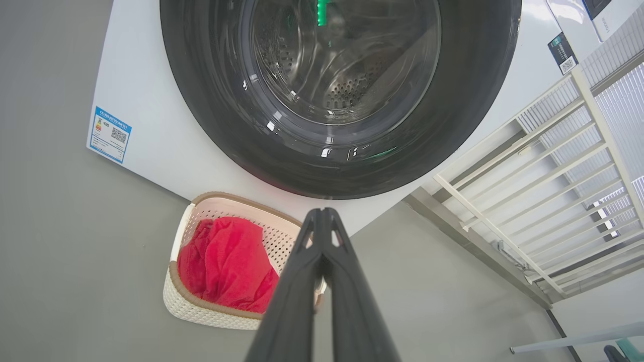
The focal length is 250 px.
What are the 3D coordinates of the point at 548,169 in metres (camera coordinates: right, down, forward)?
(1.349, -0.035, 1.421)

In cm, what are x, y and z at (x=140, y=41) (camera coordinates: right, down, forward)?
(-28.5, -20.8, 36.3)

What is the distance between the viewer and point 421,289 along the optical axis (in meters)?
1.017

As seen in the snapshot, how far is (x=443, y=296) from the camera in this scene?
3.579 feet

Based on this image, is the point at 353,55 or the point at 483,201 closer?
the point at 353,55

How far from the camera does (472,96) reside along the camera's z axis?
36.1cm

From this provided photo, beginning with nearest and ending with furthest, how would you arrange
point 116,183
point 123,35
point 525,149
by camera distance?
1. point 123,35
2. point 116,183
3. point 525,149

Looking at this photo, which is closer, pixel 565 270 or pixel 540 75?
pixel 540 75

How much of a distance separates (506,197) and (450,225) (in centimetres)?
39.7

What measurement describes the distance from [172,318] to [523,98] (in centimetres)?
71.3

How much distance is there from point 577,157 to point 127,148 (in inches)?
80.32

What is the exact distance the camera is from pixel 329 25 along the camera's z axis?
0.376 metres

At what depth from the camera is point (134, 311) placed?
1.276ft

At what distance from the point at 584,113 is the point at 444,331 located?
131.5cm

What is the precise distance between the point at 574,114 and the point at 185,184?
69.99 inches

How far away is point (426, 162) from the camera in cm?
42.6

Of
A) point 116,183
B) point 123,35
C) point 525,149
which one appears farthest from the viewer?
point 525,149

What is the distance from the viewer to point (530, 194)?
1.522 m

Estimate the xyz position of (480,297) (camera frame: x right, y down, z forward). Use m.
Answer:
(0.877, 0.686, 1.337)

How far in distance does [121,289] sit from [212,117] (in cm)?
32.9

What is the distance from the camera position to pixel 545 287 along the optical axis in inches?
77.16

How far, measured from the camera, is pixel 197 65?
13.82 inches
